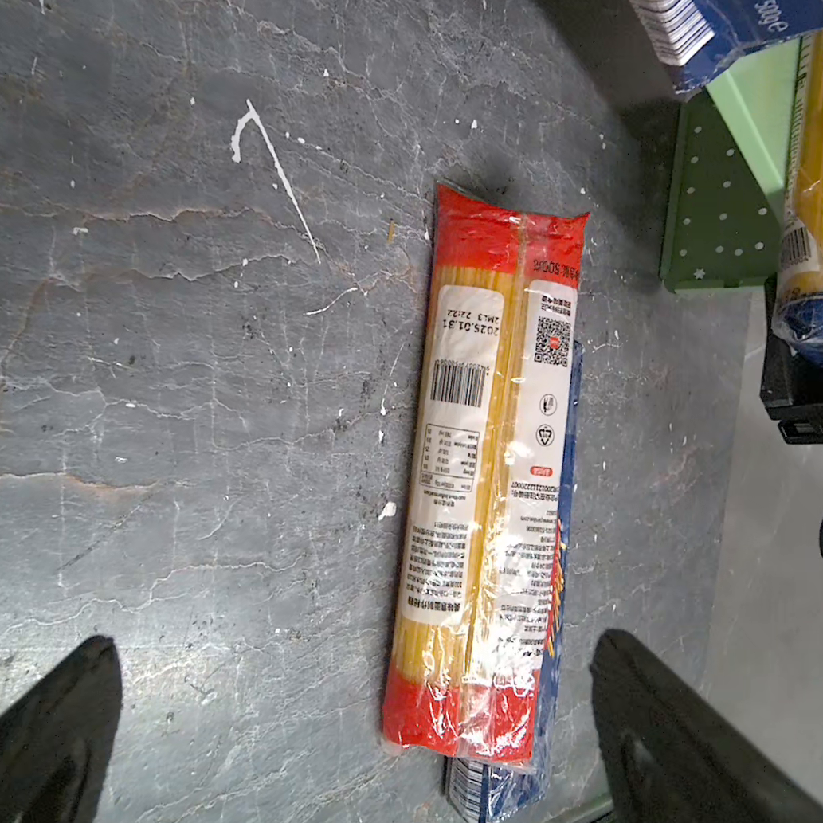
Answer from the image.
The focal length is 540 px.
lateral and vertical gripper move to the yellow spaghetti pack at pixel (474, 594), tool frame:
6 centimetres right, 14 centimetres down
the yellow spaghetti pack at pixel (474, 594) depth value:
28 centimetres
